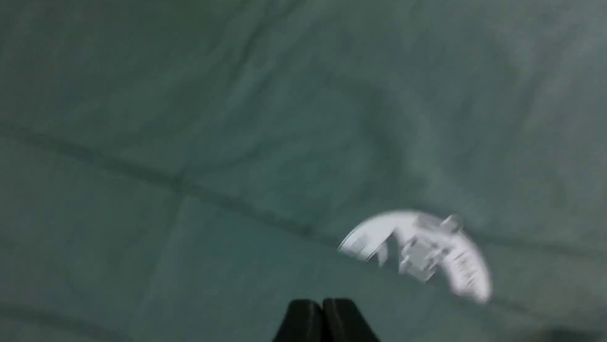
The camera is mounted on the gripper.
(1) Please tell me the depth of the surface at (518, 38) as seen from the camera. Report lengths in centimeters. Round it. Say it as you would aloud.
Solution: Thirty-three centimetres
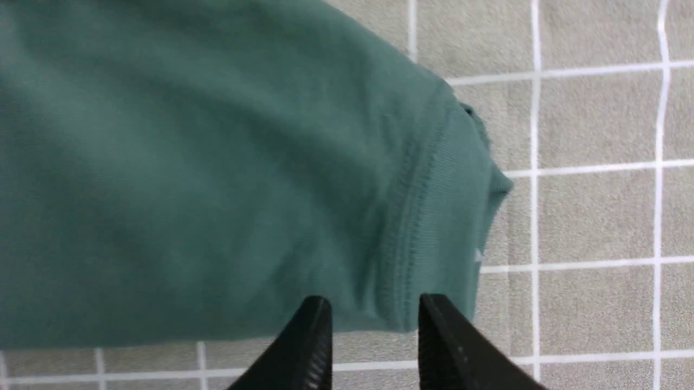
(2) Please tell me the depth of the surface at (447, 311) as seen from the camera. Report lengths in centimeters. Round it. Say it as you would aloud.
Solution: Ten centimetres
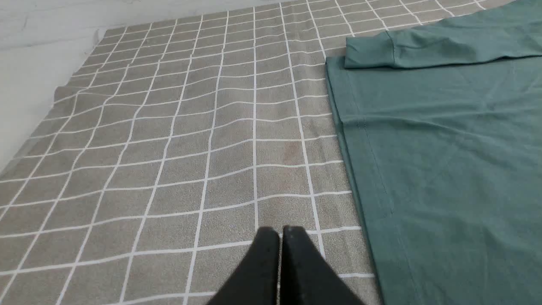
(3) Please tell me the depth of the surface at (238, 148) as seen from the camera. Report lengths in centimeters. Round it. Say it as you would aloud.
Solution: Thirty-eight centimetres
